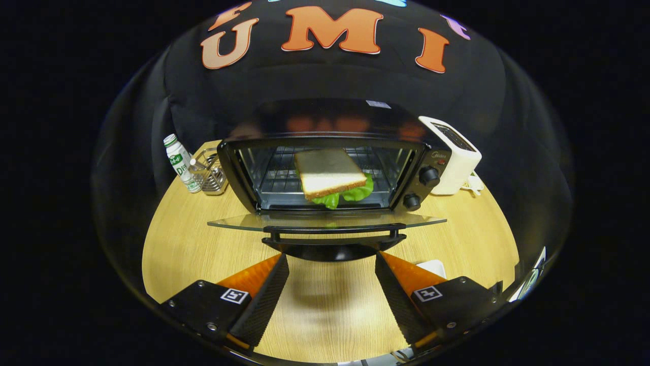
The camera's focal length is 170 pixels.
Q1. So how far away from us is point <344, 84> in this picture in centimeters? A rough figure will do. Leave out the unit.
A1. 48

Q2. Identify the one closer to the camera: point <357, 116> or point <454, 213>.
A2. point <357, 116>

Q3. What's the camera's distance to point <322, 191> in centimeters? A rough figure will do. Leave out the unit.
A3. 23

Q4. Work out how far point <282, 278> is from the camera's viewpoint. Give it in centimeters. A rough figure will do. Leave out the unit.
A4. 12

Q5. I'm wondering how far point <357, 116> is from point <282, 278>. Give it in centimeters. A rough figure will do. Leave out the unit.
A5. 26

